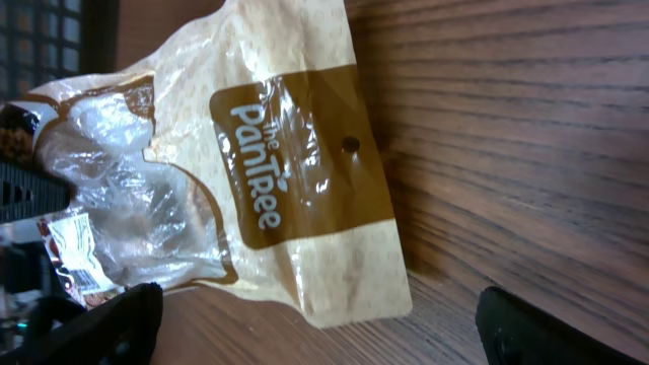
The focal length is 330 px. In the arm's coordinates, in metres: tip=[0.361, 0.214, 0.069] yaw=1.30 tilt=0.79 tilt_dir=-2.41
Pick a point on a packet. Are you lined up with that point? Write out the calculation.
Packet: pixel (210, 146)
Going straight down, the gripper lands at: (431, 251)
Offset right in the image: about -0.082 m
Offset up in the image: about 0.049 m
Image right, in the arm's axes = (cos(yaw), sin(yaw)) = (cos(1.30), sin(1.30)) = (0.267, 0.964)
Image up, in the arm's axes = (-sin(yaw), cos(yaw)) = (-0.964, 0.267)
Move = offset right * image right + offset up * image up = -0.082 * (0.267, 0.964) + 0.049 * (-0.964, 0.267) = (-0.069, -0.066) m
New position = tip + move = (0.361, 0.214) + (-0.069, -0.066) = (0.292, 0.148) m
Distance to move = sqrt((-0.069)^2 + (-0.066)^2) = 0.095 m
Lined up (within 0.02 m)? 0.095 >= 0.02, so no
